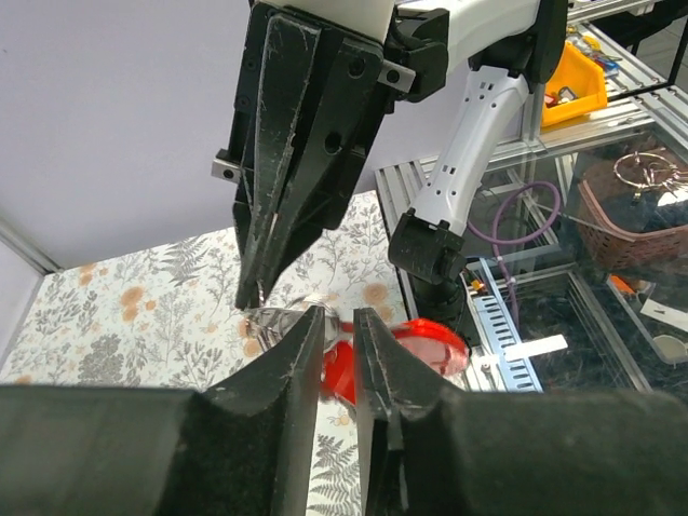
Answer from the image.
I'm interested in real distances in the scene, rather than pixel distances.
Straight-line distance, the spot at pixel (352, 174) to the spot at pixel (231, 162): 7 cm.
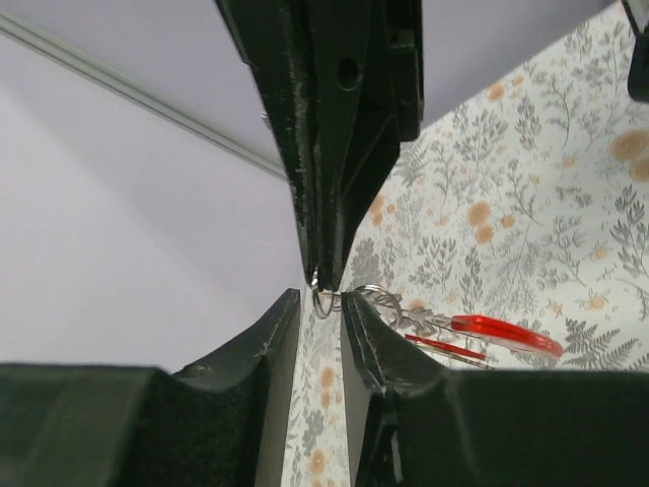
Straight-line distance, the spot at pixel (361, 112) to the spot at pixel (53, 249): 70 cm.
